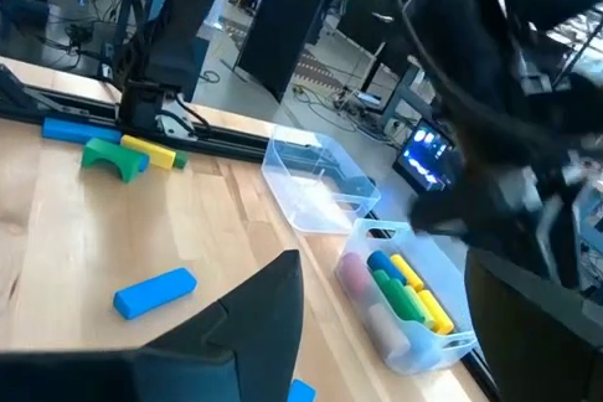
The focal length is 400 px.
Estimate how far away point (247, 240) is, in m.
0.541
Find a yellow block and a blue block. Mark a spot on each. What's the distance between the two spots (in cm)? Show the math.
Yellow block: pixel (161, 155), depth ~ 57.8 cm
Blue block: pixel (159, 290), depth ~ 39.4 cm
Offset across the image ~ 17.4 cm
Depth offset = 57.8 - 39.4 = 18.4 cm
Total distance = sqrt(offset across the image**2 + depth offset**2) = sqrt(17.4**2 + 18.4**2) = 25.3 cm
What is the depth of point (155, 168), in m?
0.578
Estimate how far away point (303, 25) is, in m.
3.374
